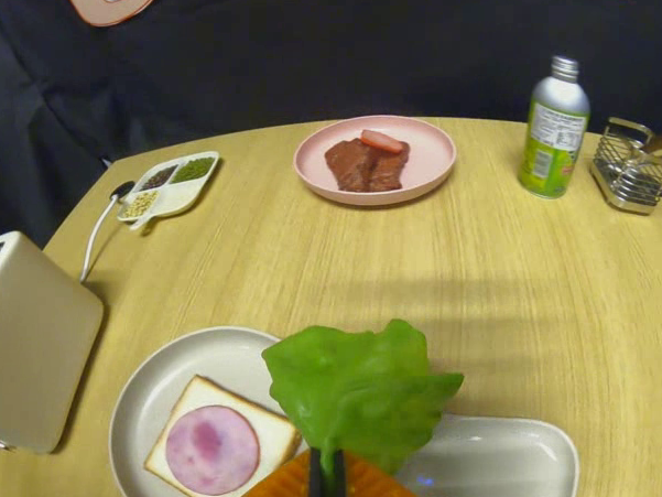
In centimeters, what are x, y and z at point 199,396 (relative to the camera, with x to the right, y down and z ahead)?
(-10.6, 13.1, 25.2)

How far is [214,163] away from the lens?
548 mm

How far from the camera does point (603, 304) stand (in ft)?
0.880

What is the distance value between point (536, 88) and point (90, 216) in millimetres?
727

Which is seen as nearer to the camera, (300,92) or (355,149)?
(355,149)

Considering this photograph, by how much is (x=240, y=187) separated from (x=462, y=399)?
422 millimetres

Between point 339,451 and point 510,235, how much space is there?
1.026 ft

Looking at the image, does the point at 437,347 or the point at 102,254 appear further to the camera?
the point at 102,254

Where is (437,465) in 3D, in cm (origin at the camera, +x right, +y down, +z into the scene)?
(7.6, 16.8, 19.8)

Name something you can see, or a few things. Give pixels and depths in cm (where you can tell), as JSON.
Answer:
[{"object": "green ruffled lettuce leaf", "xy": [359, 392]}, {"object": "square bread slice", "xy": [187, 419], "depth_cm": 23.3}]

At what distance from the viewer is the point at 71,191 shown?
2.824 ft

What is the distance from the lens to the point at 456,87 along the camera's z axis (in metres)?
0.543

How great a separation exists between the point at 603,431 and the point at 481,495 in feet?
0.386

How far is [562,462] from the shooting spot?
174 mm

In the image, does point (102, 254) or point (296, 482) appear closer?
point (296, 482)

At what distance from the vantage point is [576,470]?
0.161 m

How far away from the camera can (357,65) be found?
56.8cm

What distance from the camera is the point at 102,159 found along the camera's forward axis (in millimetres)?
917
